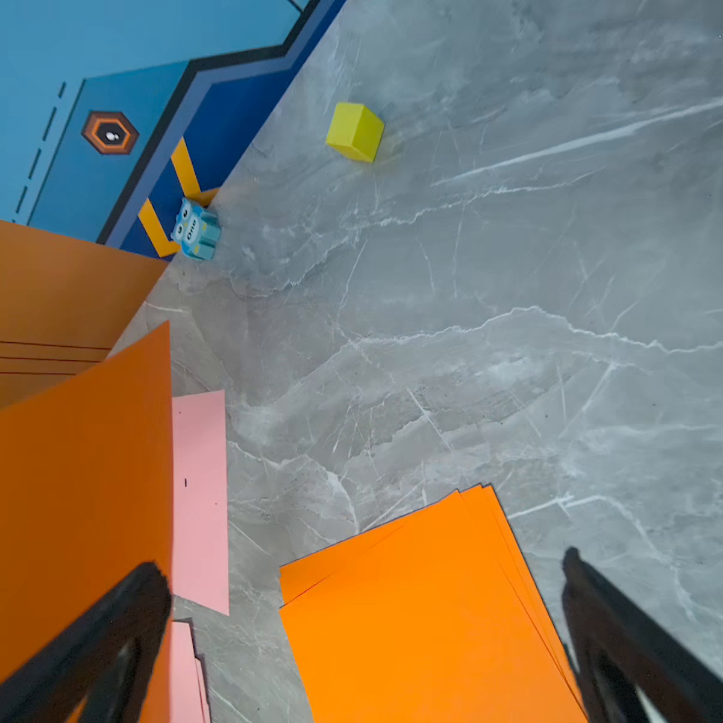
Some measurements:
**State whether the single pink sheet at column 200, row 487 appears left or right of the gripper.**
left

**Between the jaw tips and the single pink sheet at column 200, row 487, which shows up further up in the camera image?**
the single pink sheet at column 200, row 487

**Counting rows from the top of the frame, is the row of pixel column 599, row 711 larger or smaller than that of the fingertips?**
larger

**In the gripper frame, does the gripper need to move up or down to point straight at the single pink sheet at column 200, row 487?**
down

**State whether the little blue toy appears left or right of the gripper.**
left

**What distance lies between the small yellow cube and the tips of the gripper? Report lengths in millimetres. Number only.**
295

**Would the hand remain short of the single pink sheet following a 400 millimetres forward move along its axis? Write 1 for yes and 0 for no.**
0

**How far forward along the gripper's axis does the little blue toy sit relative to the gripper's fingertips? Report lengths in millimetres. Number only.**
400

